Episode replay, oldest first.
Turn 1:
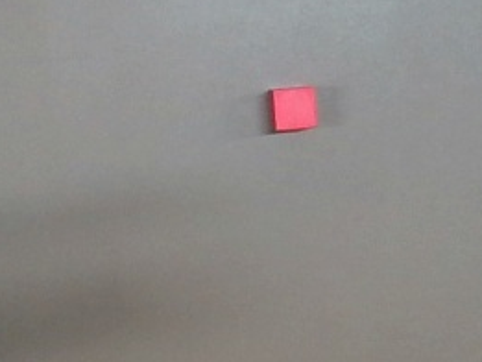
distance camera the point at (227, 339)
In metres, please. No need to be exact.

0.68

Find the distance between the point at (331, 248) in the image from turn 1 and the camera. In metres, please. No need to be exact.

0.67

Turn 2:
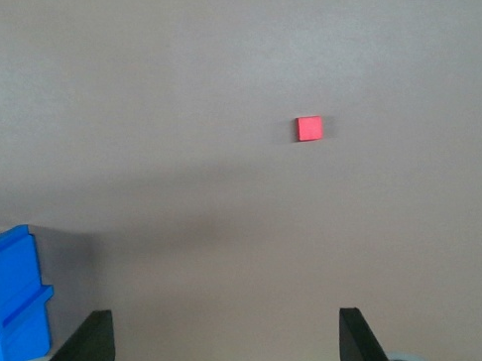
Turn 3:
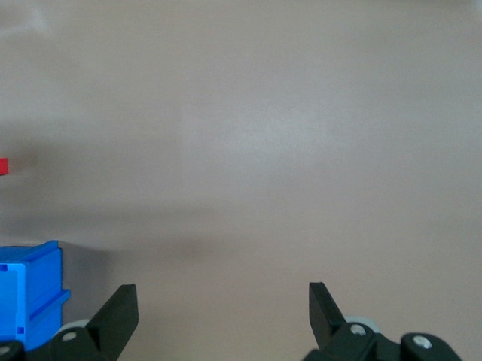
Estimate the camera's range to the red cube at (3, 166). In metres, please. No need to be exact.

0.63

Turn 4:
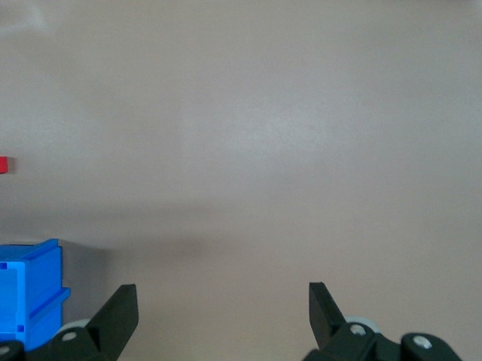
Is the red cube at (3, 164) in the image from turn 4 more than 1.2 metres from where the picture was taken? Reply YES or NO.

NO

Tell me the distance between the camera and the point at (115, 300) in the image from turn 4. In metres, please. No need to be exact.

0.13

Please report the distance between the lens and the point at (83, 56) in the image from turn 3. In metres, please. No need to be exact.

0.64

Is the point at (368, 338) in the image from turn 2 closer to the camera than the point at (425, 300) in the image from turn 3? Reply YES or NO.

YES

